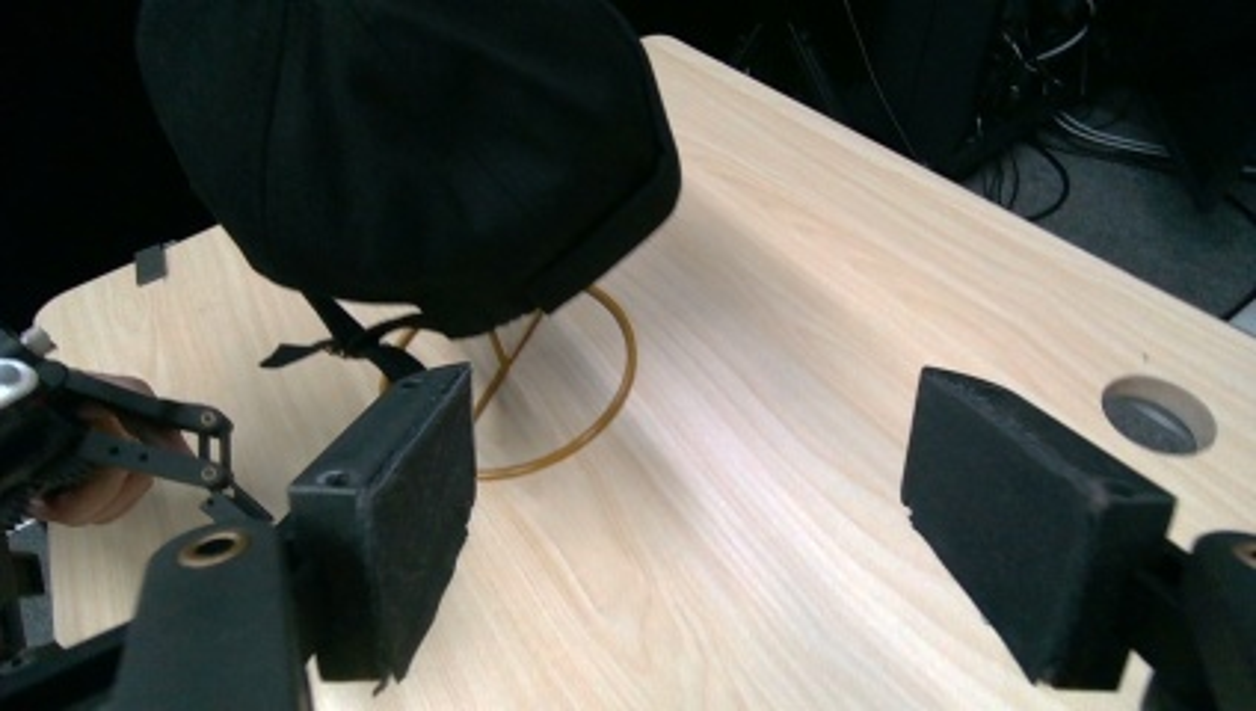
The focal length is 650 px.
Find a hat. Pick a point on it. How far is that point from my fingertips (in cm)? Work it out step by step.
Where the fingertips would meet: at (678, 392), depth ~ 11.2 cm
Hat: at (401, 152), depth ~ 20.4 cm
Ahead = object depth - fingertip depth = 20.4 - 11.2 = 9.2 cm
Right of the fingertips ~ -8.0 cm
Down from the fingertips ~ -7.1 cm
Distance = sqrt(ahead**2 + right**2 + down**2) = sqrt(9.2**2 + (-8.0)**2 + (-7.1)**2) = 14.1 cm
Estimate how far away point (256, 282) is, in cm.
48.3
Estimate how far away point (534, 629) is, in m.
0.30
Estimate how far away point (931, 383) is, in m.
0.09
